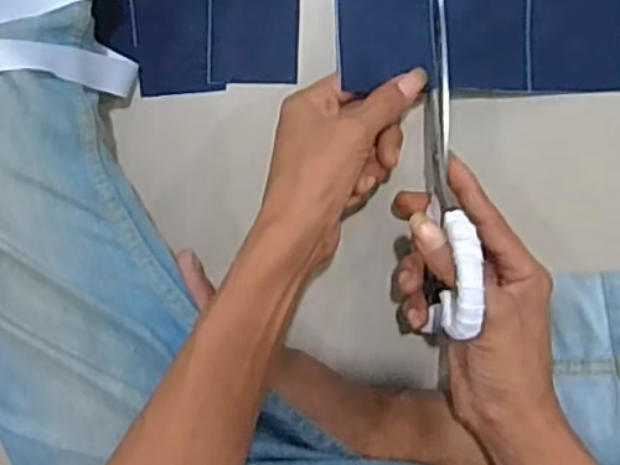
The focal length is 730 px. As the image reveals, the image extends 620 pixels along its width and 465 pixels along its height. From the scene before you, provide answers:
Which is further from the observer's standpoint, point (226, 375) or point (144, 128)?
point (144, 128)

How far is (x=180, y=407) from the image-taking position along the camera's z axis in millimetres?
373

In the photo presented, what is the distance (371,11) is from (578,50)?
13.0cm

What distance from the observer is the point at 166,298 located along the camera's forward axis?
42.8 cm

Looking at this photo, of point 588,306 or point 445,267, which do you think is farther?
point 588,306

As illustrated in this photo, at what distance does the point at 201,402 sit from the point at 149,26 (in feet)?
0.813

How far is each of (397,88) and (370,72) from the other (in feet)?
0.073

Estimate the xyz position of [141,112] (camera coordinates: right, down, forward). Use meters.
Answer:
(-0.115, -0.082, 0.486)

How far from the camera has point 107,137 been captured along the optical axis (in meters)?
0.486

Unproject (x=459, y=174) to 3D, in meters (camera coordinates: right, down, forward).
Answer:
(0.086, -0.035, 0.445)

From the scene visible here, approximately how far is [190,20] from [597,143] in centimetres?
27.1

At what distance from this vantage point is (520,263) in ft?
1.440

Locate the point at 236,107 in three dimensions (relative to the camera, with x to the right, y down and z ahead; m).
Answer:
(-0.050, -0.084, 0.483)

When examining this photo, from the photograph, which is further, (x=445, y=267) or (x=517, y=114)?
(x=517, y=114)

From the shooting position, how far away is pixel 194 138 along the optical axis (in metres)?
0.490

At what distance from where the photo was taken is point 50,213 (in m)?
0.399

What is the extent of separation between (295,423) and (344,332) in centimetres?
8.2

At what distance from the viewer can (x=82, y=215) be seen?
410 millimetres

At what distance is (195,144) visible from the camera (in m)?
0.490

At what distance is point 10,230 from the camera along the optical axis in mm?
386

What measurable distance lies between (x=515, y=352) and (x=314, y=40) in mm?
225
